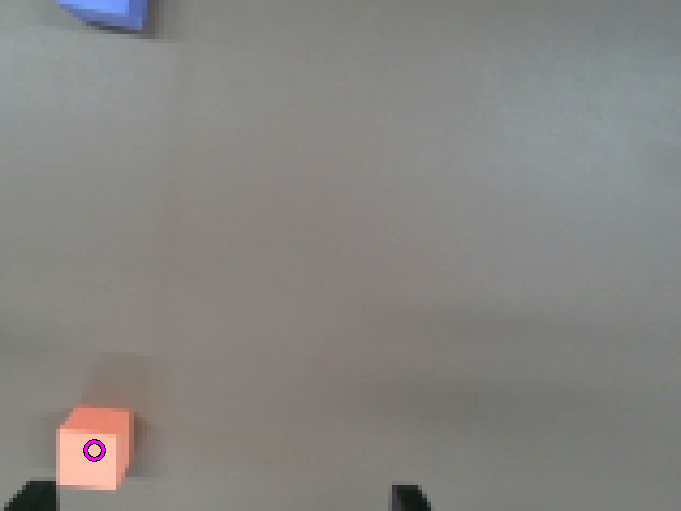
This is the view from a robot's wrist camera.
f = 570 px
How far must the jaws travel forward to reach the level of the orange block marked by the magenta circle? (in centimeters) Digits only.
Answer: 38.7
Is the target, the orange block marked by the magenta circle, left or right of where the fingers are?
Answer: left
